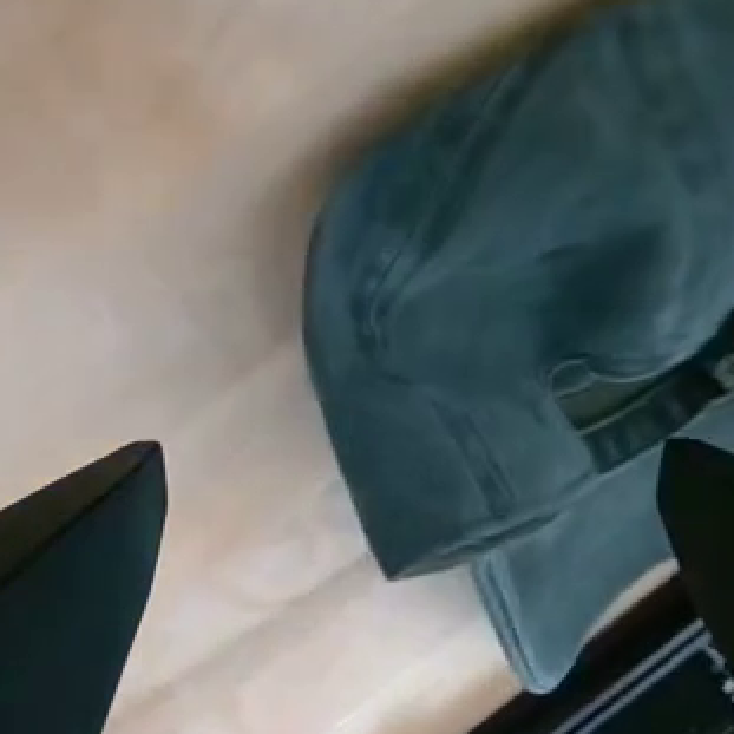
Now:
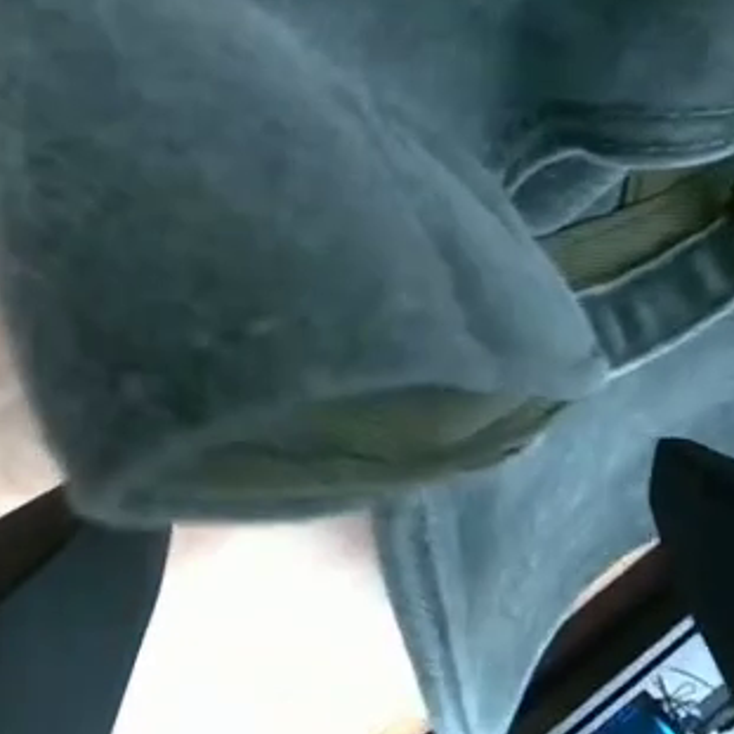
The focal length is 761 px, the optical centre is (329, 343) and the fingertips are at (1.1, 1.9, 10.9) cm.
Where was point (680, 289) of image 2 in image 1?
[653, 417]
